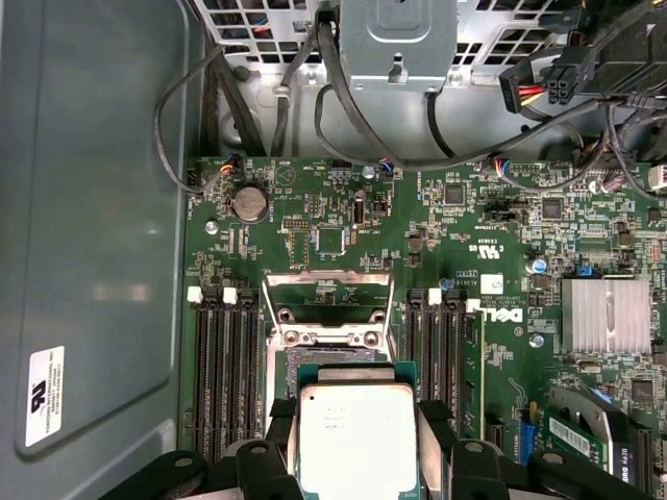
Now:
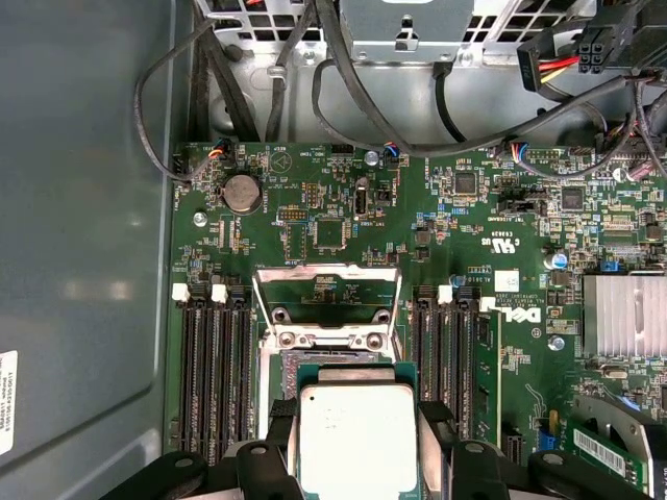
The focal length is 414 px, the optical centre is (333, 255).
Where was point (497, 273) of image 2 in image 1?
[483, 277]
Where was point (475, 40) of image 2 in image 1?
[464, 62]
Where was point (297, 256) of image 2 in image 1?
[300, 261]
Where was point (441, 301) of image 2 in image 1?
[431, 303]
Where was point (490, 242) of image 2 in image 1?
[476, 248]
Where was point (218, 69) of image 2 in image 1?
[227, 89]
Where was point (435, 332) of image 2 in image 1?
[426, 331]
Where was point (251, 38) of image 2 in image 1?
[258, 60]
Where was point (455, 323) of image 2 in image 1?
[445, 322]
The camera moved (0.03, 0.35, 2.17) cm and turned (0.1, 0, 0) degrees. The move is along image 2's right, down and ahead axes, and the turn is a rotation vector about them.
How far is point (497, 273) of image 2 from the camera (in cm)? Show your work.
Same point in image 1: (483, 277)
Lens distortion: small
Corrected for the turn = (483, 277) rotated by (-0.1, 0, 0) degrees = (483, 278)
Disparity in x = 483 - 497 = -14 px
Pixels from centre = 483 - 333 = 150 px
Depth = (focal length × move right - pixels from centre × move ahead) / disparity = (414 × 0.03 - 150 × 2.17) / (-14) = (12.42 - 325.5) / (-14) = -313.08 / (-14) = 22.4 cm
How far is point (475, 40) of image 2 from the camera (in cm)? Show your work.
Same point in image 1: (464, 62)
Lens distortion: small
Corrected for the turn = (464, 62) rotated by (-0.1, 0, 0) degrees = (464, 63)
Disparity in y = 63 - 40 = 23 px
Pixels from centre = 63 - 255 = -192 px
Depth = (focal length × move down - pixels from centre × move ahead) / disparity = (414 × 0.35 - (-192) × 2.17) / 23 = (144.9 - (-416.64)) / 23 = 561.54 / 23 = 24.4 cm
